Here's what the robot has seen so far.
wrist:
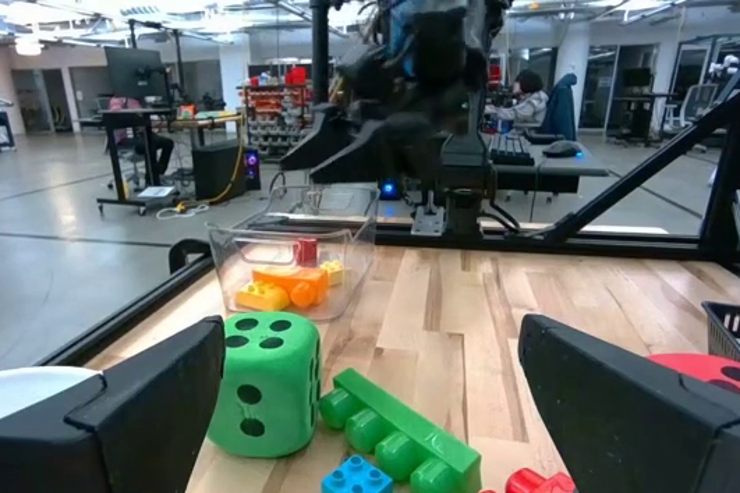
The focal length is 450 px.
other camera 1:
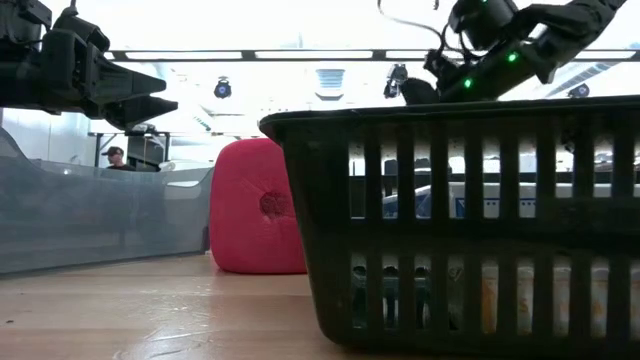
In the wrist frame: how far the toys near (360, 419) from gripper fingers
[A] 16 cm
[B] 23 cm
[B]
